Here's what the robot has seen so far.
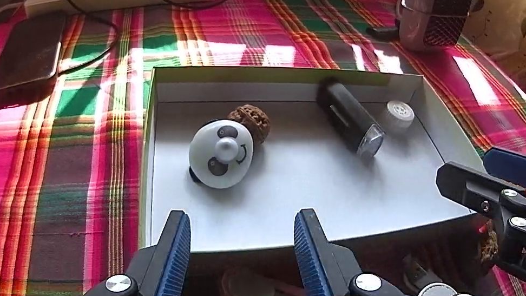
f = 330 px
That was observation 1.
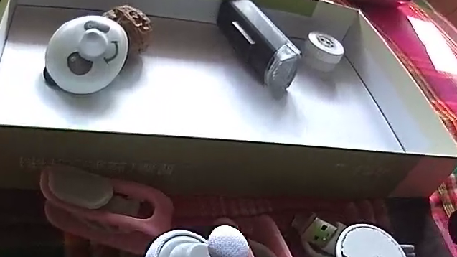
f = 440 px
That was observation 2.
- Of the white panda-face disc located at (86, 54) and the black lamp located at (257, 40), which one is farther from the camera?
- It's the black lamp.
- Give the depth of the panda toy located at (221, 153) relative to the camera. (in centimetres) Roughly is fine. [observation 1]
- Estimated at 20 cm.
